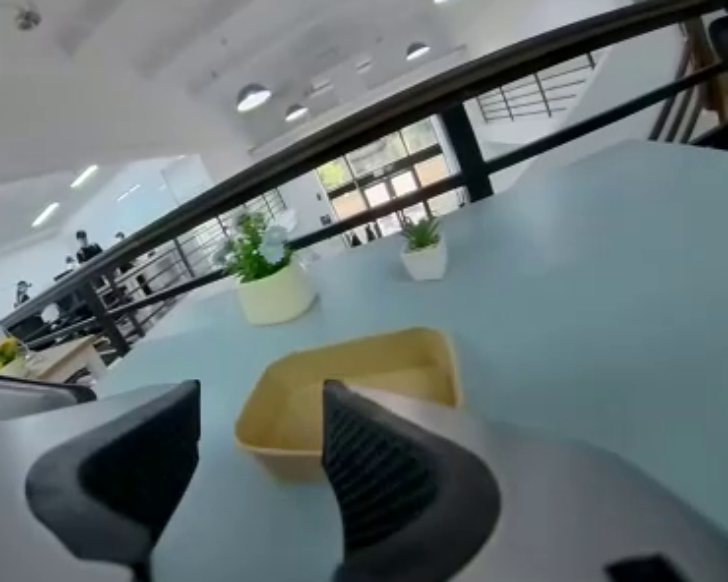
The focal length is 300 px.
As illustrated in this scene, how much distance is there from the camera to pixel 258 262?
1.419ft

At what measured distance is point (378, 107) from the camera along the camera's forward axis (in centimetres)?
59.4

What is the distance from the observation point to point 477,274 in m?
0.376

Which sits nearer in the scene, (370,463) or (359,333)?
(370,463)

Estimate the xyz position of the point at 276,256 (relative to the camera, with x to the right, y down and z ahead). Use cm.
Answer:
(-11.5, -4.5, 38.5)

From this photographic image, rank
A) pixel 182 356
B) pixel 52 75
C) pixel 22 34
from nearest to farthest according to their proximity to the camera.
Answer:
pixel 182 356 < pixel 22 34 < pixel 52 75

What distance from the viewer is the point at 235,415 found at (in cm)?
29.2

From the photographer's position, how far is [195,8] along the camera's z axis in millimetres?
2220

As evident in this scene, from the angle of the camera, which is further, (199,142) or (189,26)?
(199,142)

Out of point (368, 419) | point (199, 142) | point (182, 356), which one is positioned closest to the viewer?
point (368, 419)

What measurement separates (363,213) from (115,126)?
369.3 centimetres

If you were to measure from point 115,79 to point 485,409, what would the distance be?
4660mm

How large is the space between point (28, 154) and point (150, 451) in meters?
3.250

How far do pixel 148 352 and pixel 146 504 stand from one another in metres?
0.596

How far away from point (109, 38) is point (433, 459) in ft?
14.369

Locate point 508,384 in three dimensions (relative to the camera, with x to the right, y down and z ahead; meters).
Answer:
(0.110, 0.071, 0.230)

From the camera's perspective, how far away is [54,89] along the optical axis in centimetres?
145.8

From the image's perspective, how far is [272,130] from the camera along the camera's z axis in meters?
5.846

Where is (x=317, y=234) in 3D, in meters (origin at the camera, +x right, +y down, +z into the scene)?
(-0.121, -0.150, 0.792)

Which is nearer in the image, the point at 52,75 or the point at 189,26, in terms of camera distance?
the point at 52,75

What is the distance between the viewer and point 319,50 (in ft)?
13.981

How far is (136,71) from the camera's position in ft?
8.467

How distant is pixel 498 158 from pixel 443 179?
0.456 feet
